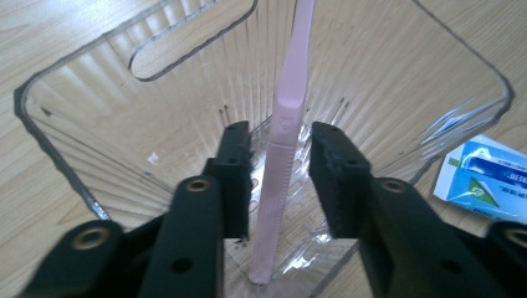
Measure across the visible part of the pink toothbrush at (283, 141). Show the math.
True size ≈ 1.0 cm
Edges: (268, 139), (296, 144)
Size in the image = √((296 - 268)² + (144 - 139)²) = 28 px
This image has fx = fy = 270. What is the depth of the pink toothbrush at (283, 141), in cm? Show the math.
Depth = focal length × true size / size in the image = 270 × 1.0 / 28 = 9.6 cm
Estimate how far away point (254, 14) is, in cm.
23.0
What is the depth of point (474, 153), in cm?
17.5
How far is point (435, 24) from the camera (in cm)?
23.0
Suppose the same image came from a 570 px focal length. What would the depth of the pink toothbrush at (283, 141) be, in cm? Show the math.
Depth = focal length × true size / size in the image = 570 × 1.0 / 28 = 20.4 cm
